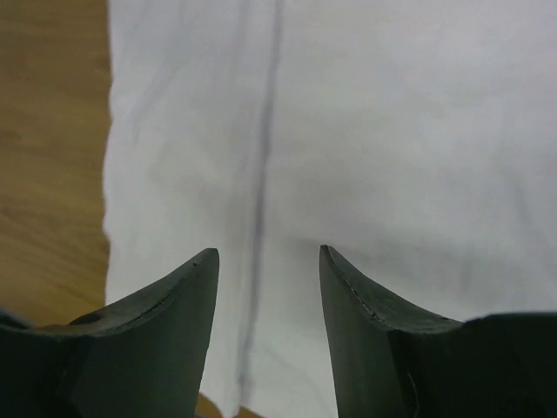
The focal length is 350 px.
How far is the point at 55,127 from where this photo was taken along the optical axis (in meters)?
0.26

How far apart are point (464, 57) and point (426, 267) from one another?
0.10m

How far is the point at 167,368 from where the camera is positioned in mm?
82

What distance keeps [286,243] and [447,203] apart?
0.09 meters

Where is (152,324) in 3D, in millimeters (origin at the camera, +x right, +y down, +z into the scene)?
(-27, 24, 74)

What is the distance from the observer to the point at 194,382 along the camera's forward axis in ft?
0.35

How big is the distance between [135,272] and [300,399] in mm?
148

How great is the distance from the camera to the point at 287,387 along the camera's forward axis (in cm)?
22.5

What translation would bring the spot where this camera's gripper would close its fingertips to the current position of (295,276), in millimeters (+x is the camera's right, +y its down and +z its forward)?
(15, 20, 60)

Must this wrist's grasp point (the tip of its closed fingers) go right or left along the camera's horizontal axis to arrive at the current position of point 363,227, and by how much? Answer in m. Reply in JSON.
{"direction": "right", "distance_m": 0.051}

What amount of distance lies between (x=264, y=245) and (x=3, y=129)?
249mm

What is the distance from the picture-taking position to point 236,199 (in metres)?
0.21

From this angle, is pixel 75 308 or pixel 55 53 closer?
pixel 55 53

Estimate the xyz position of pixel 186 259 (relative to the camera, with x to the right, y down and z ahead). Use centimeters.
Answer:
(-6.4, 3.2, 23.5)

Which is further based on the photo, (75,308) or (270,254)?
(75,308)

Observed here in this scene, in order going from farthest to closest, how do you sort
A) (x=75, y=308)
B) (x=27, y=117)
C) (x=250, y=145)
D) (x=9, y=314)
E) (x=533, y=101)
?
(x=9, y=314), (x=75, y=308), (x=27, y=117), (x=250, y=145), (x=533, y=101)

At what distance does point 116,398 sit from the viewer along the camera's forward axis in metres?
0.06

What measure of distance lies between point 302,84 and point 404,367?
0.538 ft

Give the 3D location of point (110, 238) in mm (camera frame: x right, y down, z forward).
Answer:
(-128, 20, 259)

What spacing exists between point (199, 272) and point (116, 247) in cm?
17.5

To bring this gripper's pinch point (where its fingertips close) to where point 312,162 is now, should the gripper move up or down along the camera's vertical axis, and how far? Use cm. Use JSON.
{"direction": "up", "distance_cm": 4.7}

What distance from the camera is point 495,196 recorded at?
0.534 ft

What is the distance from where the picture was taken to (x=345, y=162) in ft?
0.61

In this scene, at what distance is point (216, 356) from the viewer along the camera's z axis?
24.2 cm

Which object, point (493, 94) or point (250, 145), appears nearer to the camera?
point (493, 94)

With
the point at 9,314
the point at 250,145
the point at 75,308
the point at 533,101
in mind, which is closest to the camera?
the point at 533,101

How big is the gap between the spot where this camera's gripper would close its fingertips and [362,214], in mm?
66
